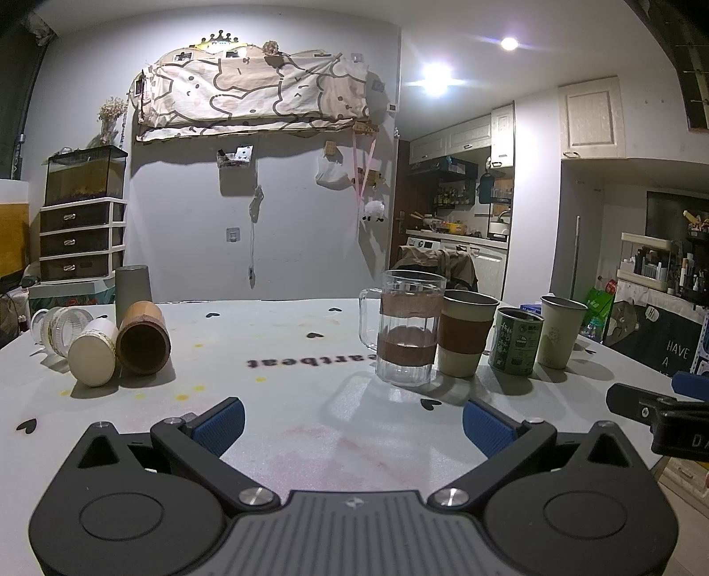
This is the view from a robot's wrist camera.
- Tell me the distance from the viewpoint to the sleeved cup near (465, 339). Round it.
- Approx. 40 cm.
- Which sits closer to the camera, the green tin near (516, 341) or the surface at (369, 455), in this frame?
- The surface at (369, 455).
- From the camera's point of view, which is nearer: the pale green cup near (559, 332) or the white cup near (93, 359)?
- The white cup.
